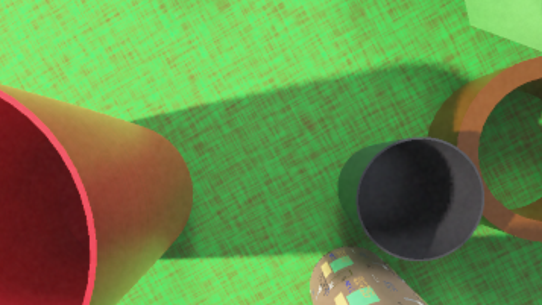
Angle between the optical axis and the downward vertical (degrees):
0
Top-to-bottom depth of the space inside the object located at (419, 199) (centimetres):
6.9
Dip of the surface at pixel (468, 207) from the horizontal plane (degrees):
89
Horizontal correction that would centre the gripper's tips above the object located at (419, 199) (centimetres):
8.5
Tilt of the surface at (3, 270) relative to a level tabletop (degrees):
88
